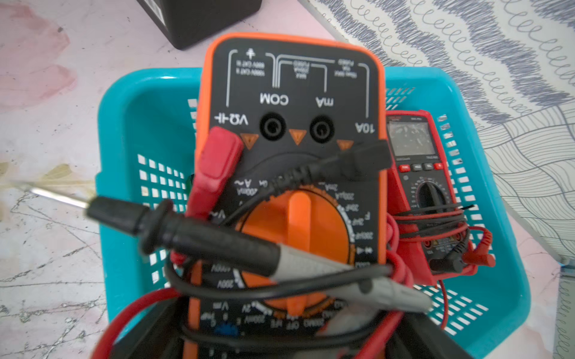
**Distance of the orange multimeter at <289, 124> relative to the basket at <131, 102>?
Options: 118 millimeters | 61 millimeters | 227 millimeters**
118 millimeters

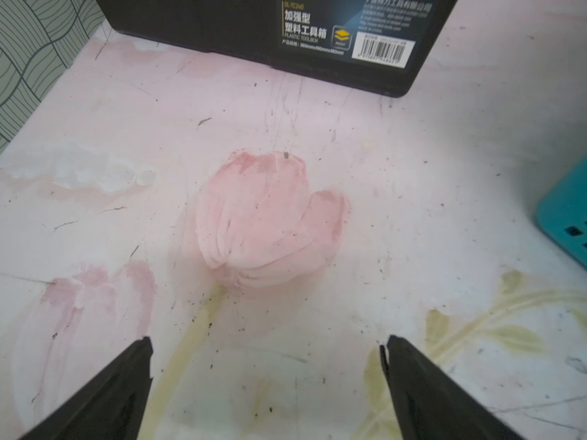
**Distance of the yellow-lidded black toolbox at <265, 34> relative to the spot at <189, 342>?
Options: 235 millimeters | 138 millimeters**
235 millimeters

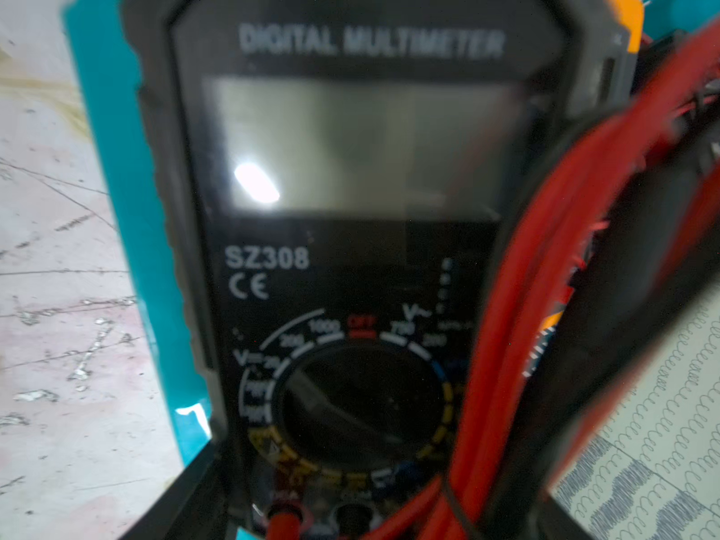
**Distance of the spot at <53, 457> relative to the spot at <2, 143>?
Options: 98 millimeters | 169 millimeters | 34 millimeters | 57 millimeters**
169 millimeters

